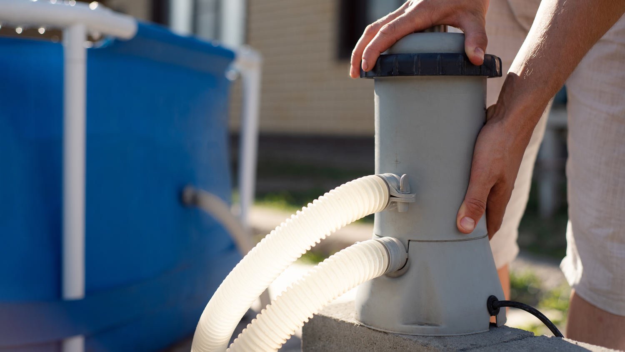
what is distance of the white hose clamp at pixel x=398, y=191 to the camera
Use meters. I'd say 1.130 meters.
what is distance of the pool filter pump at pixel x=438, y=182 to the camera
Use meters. I'd say 1.140 meters.
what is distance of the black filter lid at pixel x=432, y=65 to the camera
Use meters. I'd say 1.109 meters.
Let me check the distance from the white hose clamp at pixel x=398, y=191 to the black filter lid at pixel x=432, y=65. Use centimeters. approx 15.3 centimeters
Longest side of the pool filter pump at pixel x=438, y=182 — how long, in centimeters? Best guess, 36.1 centimeters.
